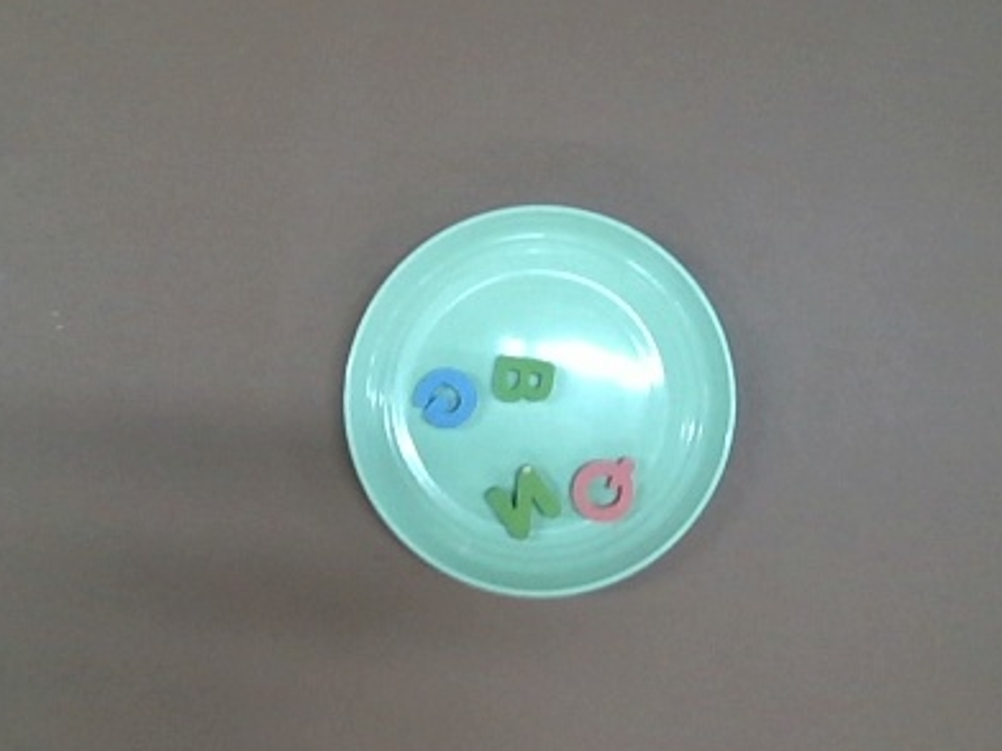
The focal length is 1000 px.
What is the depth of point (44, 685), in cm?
54.3
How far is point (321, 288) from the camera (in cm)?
52.8
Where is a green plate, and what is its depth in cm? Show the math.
Location: (539, 388)
Opposite edges: (344, 401), (734, 401)
Apparent size = 734 - 344 = 390 px
Real size ≈ 19.7 cm
Distance from the camera = focal length · real size / apparent size = 1000 · 19.7 / 390 = 50.5 cm
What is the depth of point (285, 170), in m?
0.53
